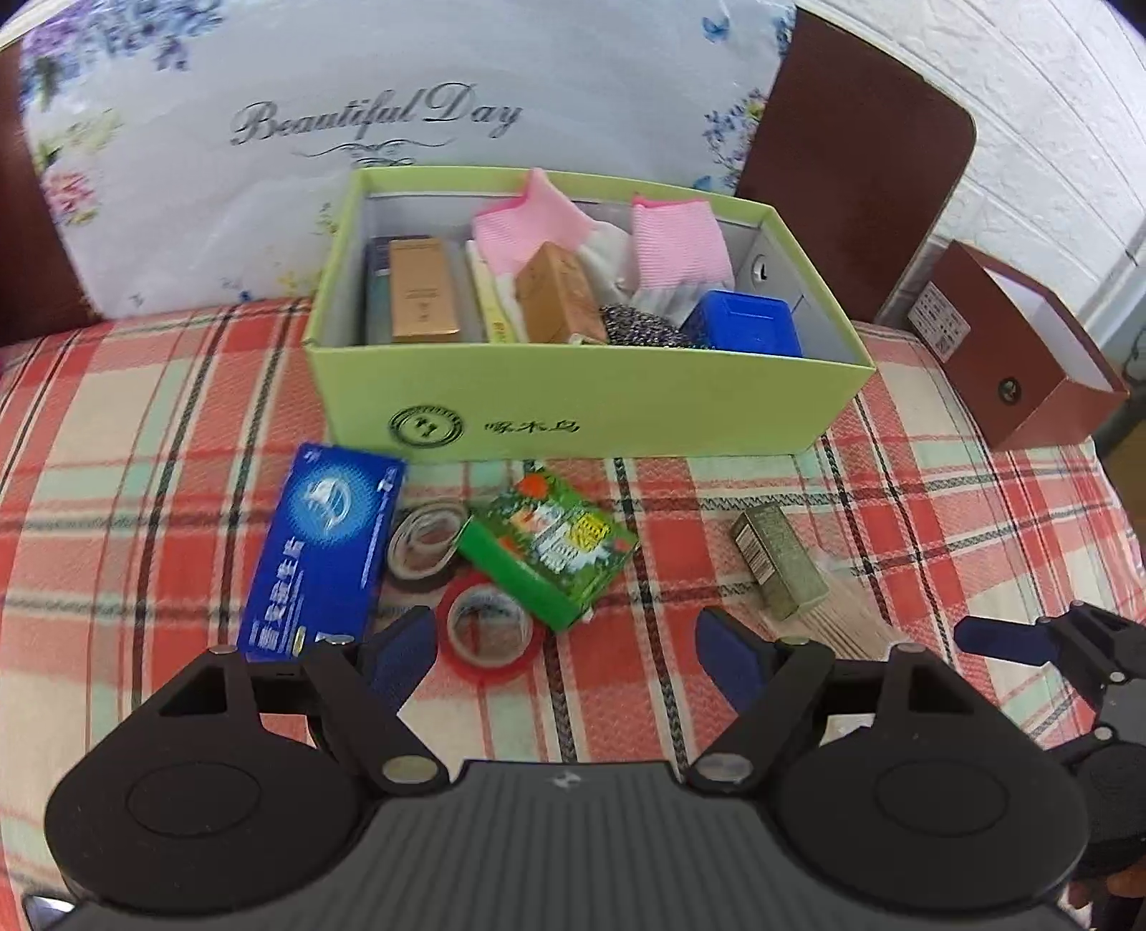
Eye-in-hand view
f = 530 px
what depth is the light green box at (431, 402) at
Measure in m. Approximately 0.227 m.
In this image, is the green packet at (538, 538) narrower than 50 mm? no
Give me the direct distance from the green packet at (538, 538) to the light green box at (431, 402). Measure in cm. approx 7.6 cm
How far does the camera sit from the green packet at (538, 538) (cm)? 22.5 cm from the camera.
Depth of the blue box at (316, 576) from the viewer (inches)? Around 8.3 in.
